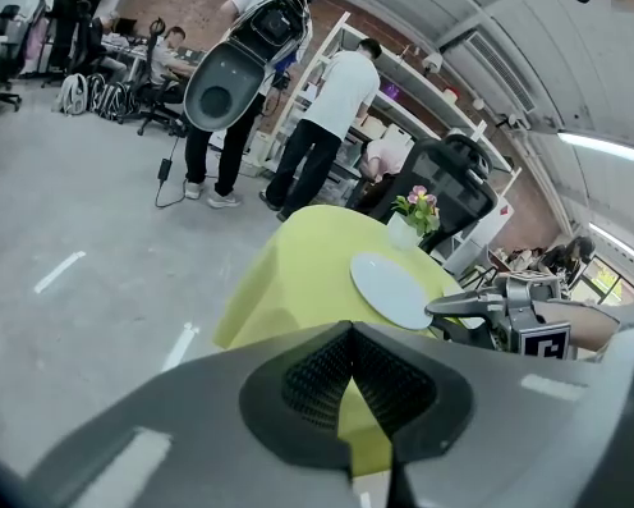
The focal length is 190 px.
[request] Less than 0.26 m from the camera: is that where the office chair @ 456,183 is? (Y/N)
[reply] N
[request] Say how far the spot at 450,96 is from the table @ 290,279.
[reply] 2.6 m
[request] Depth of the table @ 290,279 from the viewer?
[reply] 0.2 m
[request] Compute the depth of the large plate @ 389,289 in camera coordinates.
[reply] 0.3 m
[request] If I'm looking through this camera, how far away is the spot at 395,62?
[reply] 1.3 m
